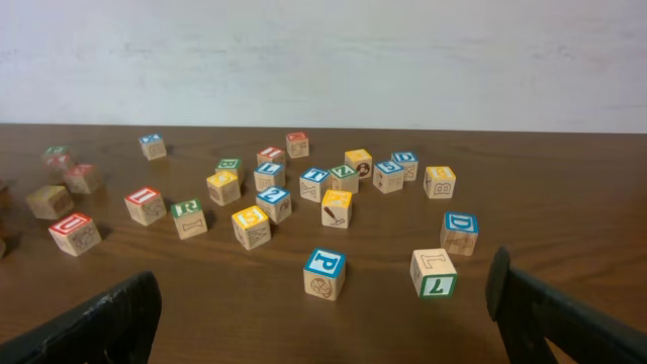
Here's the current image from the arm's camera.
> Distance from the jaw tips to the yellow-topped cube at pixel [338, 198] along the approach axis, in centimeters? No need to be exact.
26cm
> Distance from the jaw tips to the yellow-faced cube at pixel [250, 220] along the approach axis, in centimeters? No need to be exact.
22cm
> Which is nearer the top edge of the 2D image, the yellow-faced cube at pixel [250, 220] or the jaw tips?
The yellow-faced cube at pixel [250, 220]
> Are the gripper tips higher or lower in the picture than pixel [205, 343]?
Higher
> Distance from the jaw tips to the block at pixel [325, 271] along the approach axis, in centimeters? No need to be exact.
15cm
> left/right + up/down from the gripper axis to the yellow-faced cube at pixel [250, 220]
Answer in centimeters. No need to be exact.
7cm to the left and 11cm down
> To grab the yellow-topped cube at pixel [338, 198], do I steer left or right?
Right
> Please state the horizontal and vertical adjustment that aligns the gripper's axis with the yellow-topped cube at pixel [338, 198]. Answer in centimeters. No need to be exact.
2cm to the right and 10cm down
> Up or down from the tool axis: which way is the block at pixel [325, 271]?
Down
